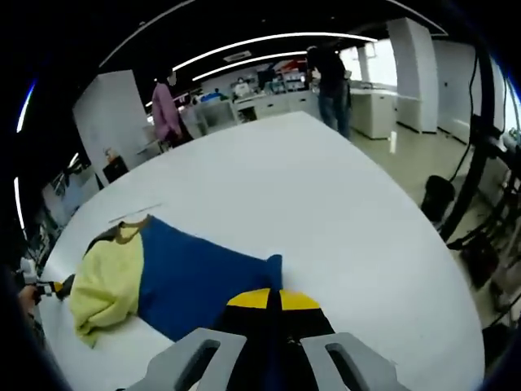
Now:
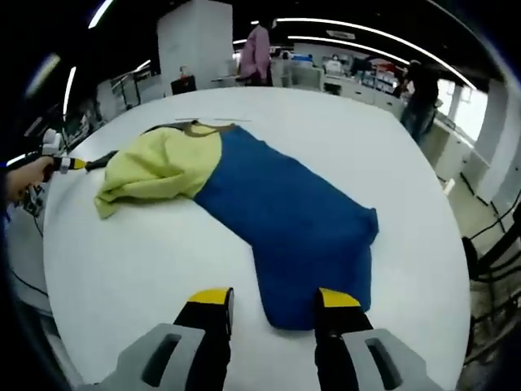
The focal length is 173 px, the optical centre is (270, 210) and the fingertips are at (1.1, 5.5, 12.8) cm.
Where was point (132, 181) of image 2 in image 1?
[92, 313]
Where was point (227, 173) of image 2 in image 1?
[152, 278]
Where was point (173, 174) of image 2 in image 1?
[115, 299]
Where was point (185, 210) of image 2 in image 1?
[137, 328]
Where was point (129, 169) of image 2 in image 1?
[85, 303]
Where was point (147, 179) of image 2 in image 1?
[101, 309]
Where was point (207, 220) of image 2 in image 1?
[152, 334]
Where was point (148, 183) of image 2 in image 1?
[103, 313]
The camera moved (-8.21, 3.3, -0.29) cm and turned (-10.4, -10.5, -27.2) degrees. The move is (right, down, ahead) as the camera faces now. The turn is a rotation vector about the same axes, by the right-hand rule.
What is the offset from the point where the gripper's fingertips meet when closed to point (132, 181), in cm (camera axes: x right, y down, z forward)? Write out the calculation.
In image 1: (92, 313)
Lens distortion: too large to triangulate
Depth ≈ 17.3 cm
Right of the camera ≈ -18.3 cm
Down from the camera ≈ -3.8 cm
Offset = (right, down, depth) − fingertips = (-18.3, -3.8, 17.3) − (1.1, 5.5, 12.8) = (-19.4, -9.3, 4.5) cm
Would closing now pinch that exact spot? no
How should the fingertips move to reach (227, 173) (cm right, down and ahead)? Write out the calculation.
In image 1: (152, 278)
Lens distortion: too large to triangulate
Depth ≈ 20.9 cm
Right of the camera ≈ -5.4 cm
Down from the camera ≈ -4.5 cm
Offset = (right, down, depth) − fingertips = (-5.4, -4.5, 20.9) − (1.1, 5.5, 12.8) = (-6.5, -10.0, 8.1) cm
Would closing now pinch that exact spot? no
